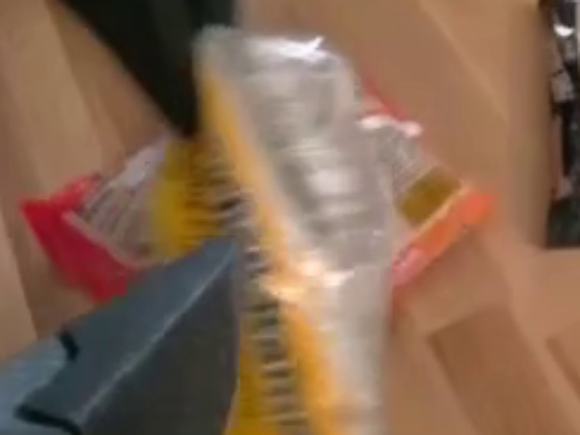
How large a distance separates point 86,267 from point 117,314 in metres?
0.221

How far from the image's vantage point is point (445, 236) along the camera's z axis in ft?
1.005

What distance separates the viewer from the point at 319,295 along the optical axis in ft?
0.558

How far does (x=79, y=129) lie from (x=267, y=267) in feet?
0.658

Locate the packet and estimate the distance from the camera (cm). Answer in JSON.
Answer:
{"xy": [288, 241], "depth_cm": 17.2}

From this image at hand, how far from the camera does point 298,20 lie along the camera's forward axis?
384 mm

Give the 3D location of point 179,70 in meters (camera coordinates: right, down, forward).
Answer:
(-0.026, -0.036, 0.188)

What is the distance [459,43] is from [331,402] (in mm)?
262

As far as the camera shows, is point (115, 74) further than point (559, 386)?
Yes

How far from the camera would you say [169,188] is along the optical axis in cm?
20.3

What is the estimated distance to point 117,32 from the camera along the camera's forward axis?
0.653 feet

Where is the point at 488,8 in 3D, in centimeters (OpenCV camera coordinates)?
(10.7, -11.2, 39.7)

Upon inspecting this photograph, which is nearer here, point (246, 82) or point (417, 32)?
point (246, 82)

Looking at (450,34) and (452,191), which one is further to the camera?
(450,34)

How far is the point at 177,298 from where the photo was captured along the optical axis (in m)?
0.086

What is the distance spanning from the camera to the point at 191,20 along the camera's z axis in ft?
0.624

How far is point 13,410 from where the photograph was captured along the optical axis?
0.214ft

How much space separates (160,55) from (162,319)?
122mm
